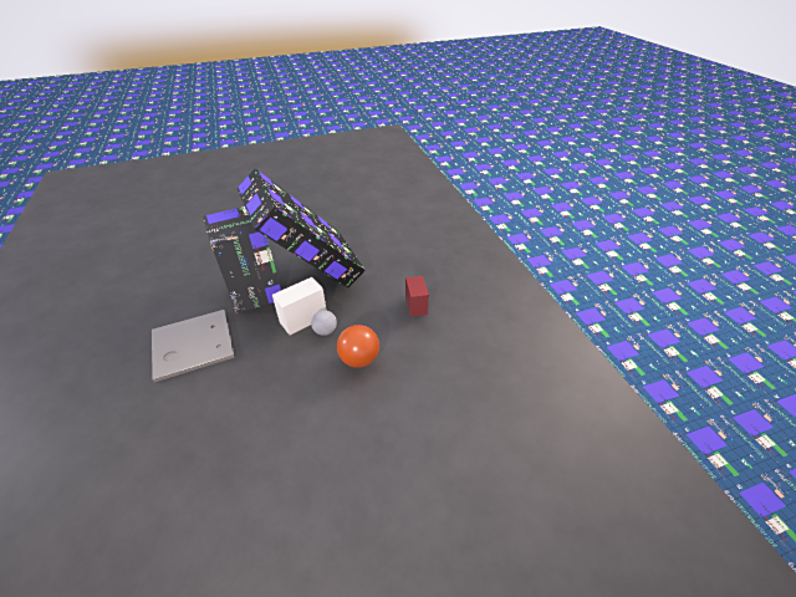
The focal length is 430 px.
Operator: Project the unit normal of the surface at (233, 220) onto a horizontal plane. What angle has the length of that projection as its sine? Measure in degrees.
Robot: 0
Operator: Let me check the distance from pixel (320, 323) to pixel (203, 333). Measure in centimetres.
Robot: 20.6
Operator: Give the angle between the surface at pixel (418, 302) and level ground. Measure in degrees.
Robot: 89
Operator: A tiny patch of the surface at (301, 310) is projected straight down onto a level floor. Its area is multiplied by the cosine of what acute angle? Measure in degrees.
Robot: 90
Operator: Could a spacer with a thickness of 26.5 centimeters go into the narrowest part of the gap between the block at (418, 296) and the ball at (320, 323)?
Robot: No
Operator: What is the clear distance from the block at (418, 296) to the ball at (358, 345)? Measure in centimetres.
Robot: 9.6
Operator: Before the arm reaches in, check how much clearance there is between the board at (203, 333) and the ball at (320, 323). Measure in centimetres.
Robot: 13.3
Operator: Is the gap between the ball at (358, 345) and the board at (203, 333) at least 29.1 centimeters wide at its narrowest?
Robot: No
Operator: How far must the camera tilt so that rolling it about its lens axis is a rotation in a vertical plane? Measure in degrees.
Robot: 43
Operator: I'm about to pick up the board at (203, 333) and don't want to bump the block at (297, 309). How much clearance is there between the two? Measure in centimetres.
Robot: 8.5
